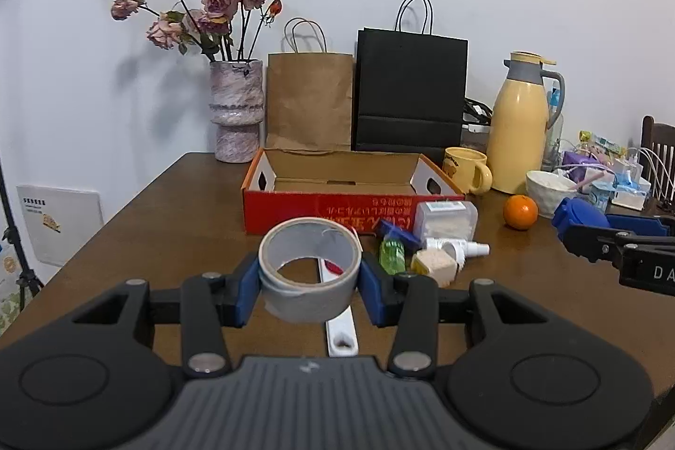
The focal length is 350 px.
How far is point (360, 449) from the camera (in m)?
0.038
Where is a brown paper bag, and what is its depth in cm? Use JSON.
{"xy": [309, 88], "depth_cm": 80.7}
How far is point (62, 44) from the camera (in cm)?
82.6
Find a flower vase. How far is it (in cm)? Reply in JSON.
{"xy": [236, 105], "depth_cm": 76.1}
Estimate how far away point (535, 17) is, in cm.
77.0
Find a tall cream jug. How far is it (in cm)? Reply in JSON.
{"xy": [520, 122], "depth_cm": 64.0}
